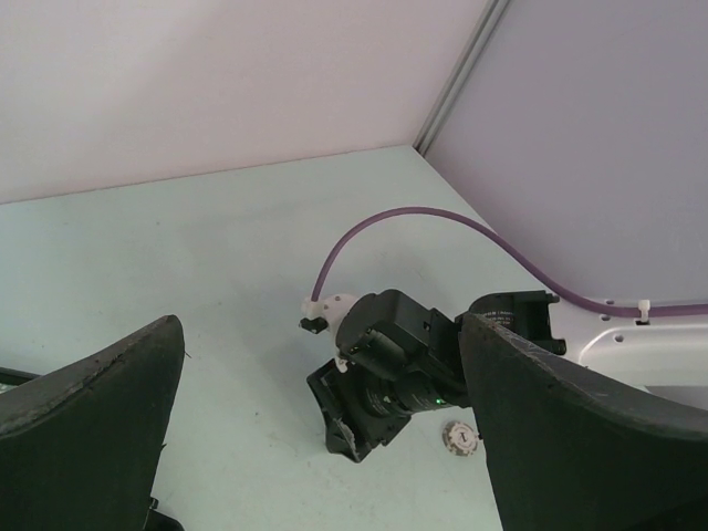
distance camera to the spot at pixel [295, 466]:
52.2cm
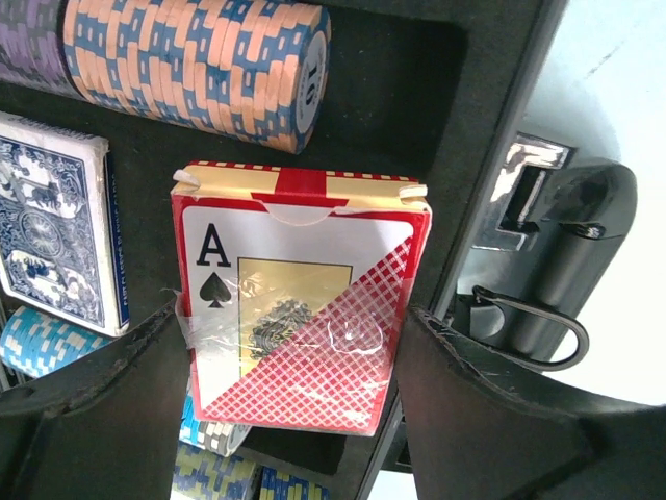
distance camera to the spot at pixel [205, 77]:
11.3cm
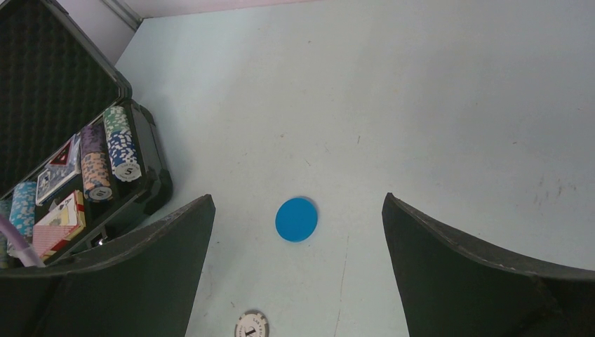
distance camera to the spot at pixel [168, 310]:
9.7cm
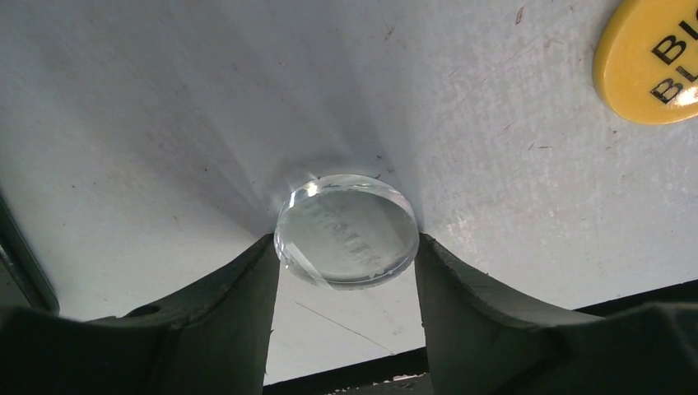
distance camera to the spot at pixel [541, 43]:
10.1cm
